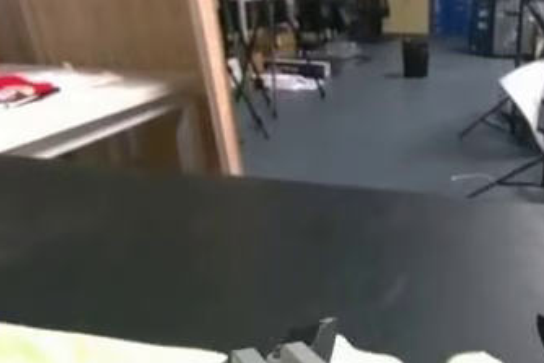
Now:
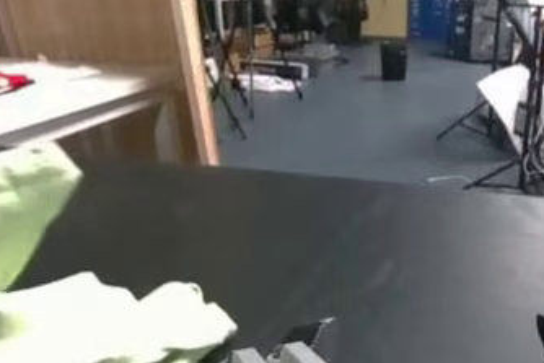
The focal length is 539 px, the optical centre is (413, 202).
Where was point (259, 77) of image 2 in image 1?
[282, 76]
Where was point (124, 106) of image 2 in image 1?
[146, 112]
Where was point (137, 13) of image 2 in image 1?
[159, 18]
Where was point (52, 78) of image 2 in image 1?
[77, 86]
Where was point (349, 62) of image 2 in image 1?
[371, 60]
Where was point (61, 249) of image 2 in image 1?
[74, 266]
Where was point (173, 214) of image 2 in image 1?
[187, 227]
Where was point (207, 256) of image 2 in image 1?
[219, 272]
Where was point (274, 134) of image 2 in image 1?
[297, 133]
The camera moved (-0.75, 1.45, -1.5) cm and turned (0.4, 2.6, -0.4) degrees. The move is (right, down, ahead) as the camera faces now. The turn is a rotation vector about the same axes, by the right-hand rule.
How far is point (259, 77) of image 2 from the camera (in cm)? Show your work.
Same point in image 1: (282, 76)
Lens distortion: small
Corrected for the turn = (282, 76) rotated by (-0.4, -2.6, 0.4) degrees = (257, 77)
Disparity in x = 257 − 259 = -2 px, too small to triangulate
Estimated depth ≈ 483.8 cm
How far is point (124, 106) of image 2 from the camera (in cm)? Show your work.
Same point in image 1: (146, 112)
Lens distortion: small
Corrected for the turn = (146, 112) rotated by (-0.4, -2.6, 0.4) degrees = (116, 112)
Disparity in x = 116 − 124 = -8 px, too small to triangulate
Estimated depth ≈ 108.1 cm
